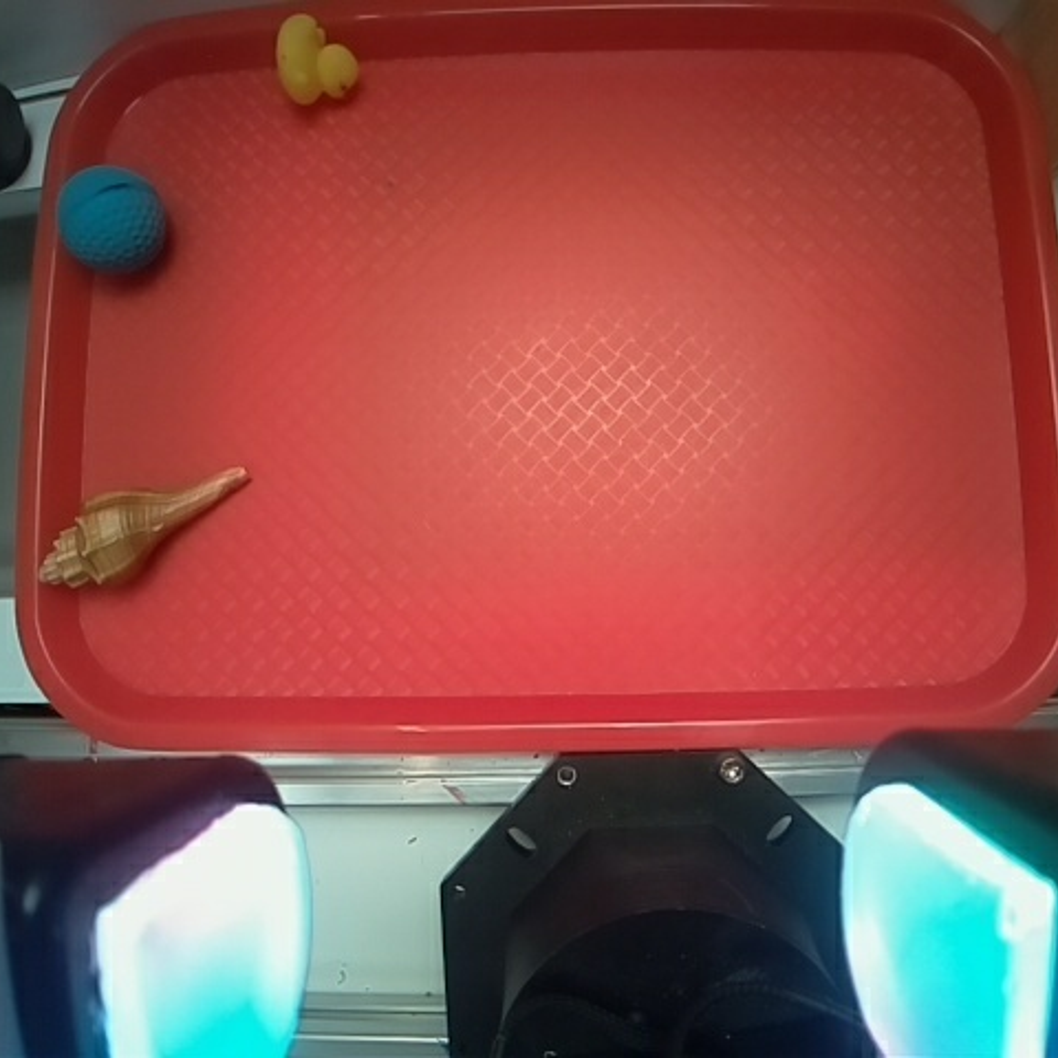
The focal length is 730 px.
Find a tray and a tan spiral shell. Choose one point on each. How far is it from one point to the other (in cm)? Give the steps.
Tray: pixel (589, 397), depth ≈ 28.6 cm
Tan spiral shell: pixel (133, 532), depth ≈ 26.7 cm
Difference across the image ≈ 18.0 cm
Depth difference = 28.6 - 26.7 = 1.9 cm
Straight-line distance = sqrt(difference across the image^2 + depth difference^2) = sqrt(18.0^2 + 1.9^2) = 18.1 cm
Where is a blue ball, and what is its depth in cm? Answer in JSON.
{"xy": [115, 217], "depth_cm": 27.0}
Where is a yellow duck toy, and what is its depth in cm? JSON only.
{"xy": [314, 58], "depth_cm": 27.8}
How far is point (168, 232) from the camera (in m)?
0.298
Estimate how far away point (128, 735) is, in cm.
26.9
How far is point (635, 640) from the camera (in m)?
0.278
